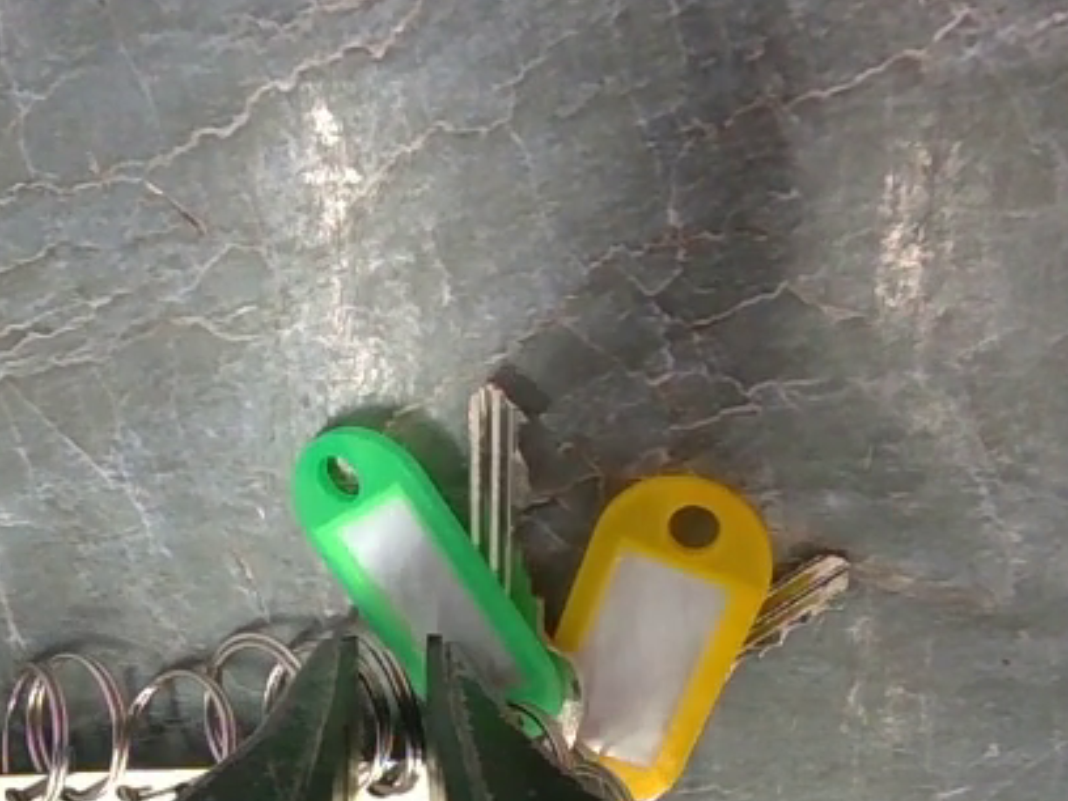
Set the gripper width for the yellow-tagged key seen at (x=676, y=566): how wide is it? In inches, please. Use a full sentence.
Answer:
The width of the yellow-tagged key seen at (x=676, y=566) is 0.8 inches.
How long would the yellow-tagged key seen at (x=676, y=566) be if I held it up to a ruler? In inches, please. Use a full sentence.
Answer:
Along its longest axis, the yellow-tagged key seen at (x=676, y=566) measures 1.5 inches.
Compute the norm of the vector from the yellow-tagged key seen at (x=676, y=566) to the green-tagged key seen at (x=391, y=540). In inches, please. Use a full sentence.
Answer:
The real-world distance between the yellow-tagged key seen at (x=676, y=566) and the green-tagged key seen at (x=391, y=540) is approximately 1.4 inches.
